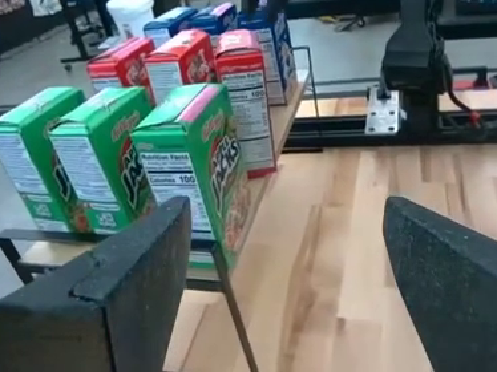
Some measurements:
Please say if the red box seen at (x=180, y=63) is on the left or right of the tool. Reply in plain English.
For the red box seen at (x=180, y=63), it's left.

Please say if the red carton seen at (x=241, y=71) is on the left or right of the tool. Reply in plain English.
For the red carton seen at (x=241, y=71), it's left.

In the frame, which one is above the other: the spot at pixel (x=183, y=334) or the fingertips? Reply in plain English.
The fingertips appear above the spot at pixel (x=183, y=334) in the frame.

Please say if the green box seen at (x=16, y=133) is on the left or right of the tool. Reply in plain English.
For the green box seen at (x=16, y=133), it's left.

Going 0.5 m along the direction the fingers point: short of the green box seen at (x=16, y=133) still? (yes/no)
no

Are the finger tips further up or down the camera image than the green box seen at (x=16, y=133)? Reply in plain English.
In the camera image, the finger tips appear further down.

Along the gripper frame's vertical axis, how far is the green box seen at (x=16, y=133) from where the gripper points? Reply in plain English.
Move 0.050 m down.

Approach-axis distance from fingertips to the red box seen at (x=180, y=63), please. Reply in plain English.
Around 0.304 m forward.

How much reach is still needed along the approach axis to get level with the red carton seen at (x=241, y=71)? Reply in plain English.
Looks like 0.266 m.

